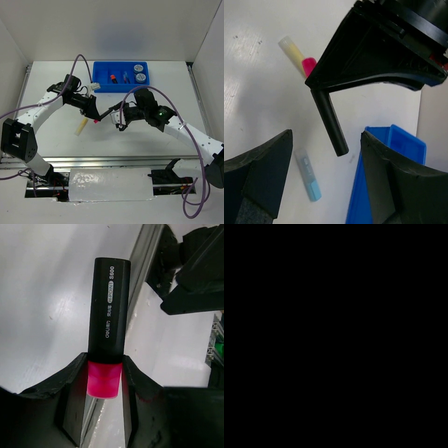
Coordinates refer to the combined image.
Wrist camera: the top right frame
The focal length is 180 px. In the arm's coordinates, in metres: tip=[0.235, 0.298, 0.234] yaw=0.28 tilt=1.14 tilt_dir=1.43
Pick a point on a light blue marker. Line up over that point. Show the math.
Light blue marker: pixel (308, 175)
Where the gripper would land: (247, 132)
Error right in the picture ≈ 0.117 m
Error up in the picture ≈ -0.088 m
Picture right, in the arm's axes = (cos(yaw), sin(yaw)) = (cos(0.28), sin(0.28)) = (0.961, 0.276)
Picture up, in the arm's axes = (-sin(yaw), cos(yaw)) = (-0.276, 0.961)
Move = error right × picture right + error up × picture up = 0.117 × (0.961, 0.276) + (-0.088) × (-0.276, 0.961) = (0.137, -0.052) m
New position = tip + move = (0.235, 0.298) + (0.137, -0.052) = (0.372, 0.246) m
Distance to move = √(0.137² + (-0.052)²) = 0.147 m
Lined up before moving (within 0.02 m)? 0.147 ≥ 0.02, so no
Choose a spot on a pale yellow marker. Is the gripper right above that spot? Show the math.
Pale yellow marker: pixel (291, 54)
Where the gripper would land: (247, 132)
Error right in the picture ≈ 0.076 m
Error up in the picture ≈ 0.158 m
Picture right, in the arm's axes = (cos(yaw), sin(yaw)) = (cos(0.28), sin(0.28)) = (0.961, 0.276)
Picture up, in the arm's axes = (-sin(yaw), cos(yaw)) = (-0.276, 0.961)
Move = error right × picture right + error up × picture up = 0.076 × (0.961, 0.276) + 0.158 × (-0.276, 0.961) = (0.029, 0.173) m
New position = tip + move = (0.235, 0.298) + (0.029, 0.173) = (0.264, 0.471) m
Distance to move = √(0.029² + 0.173²) = 0.175 m
Lined up (within 0.02 m)? 0.175 ≥ 0.02, so no
